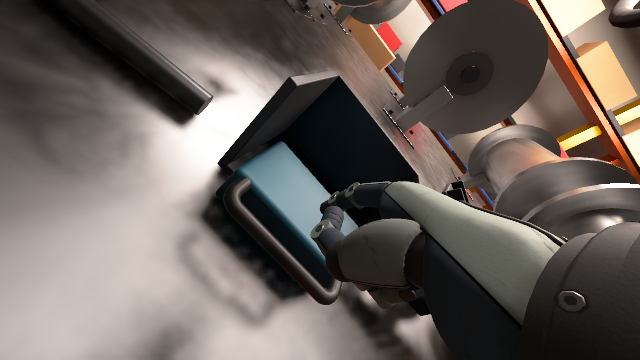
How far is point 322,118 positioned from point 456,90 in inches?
39.93

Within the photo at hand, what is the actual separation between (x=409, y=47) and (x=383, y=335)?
12.012 ft

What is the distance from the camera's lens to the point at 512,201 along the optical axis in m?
1.220

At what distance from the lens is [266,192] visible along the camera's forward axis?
0.207 metres

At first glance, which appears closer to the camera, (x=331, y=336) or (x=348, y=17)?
(x=331, y=336)

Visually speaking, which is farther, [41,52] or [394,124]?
[394,124]

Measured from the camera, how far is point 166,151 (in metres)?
0.216

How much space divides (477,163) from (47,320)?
2.177 meters

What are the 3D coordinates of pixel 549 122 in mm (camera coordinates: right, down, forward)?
(3041, -762, 3009)

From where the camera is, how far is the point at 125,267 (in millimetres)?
153

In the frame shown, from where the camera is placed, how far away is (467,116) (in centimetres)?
111.1

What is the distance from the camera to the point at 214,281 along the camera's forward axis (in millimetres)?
187

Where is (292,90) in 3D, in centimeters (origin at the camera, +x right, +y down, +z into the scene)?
(-2.3, -7.3, 18.6)

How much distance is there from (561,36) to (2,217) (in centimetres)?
342.0

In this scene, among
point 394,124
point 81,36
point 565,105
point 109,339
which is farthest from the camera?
point 565,105

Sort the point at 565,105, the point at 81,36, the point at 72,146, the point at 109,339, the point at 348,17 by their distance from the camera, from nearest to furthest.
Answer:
the point at 109,339 → the point at 72,146 → the point at 81,36 → the point at 348,17 → the point at 565,105

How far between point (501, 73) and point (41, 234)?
54.61 inches

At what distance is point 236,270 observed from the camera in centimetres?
20.5

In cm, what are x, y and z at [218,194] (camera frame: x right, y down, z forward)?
(-9.8, 1.4, 21.9)

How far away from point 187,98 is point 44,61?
0.329 ft

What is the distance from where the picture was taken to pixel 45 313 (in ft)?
0.397

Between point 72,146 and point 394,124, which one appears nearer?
point 72,146

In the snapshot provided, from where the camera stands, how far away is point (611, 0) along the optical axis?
94.30 inches
